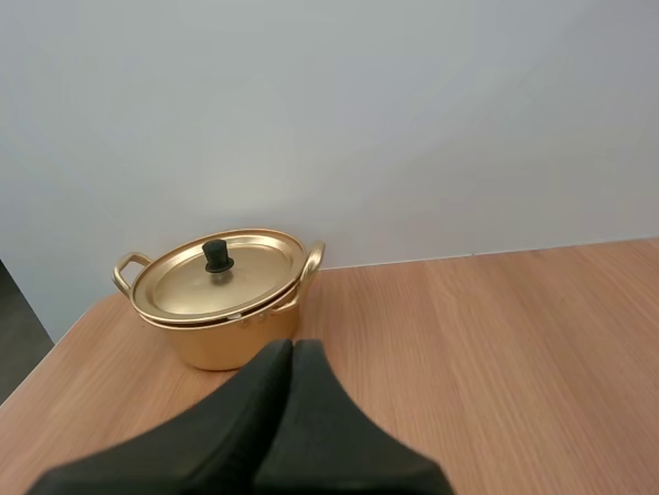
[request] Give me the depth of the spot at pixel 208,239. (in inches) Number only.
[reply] 18.7
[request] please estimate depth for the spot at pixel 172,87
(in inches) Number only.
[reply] 17.2
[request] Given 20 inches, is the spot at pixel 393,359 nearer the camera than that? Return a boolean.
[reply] True
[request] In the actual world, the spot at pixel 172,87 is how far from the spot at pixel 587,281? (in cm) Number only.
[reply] 47.2
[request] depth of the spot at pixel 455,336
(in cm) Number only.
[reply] 39.7
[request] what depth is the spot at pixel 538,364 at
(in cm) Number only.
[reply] 35.2
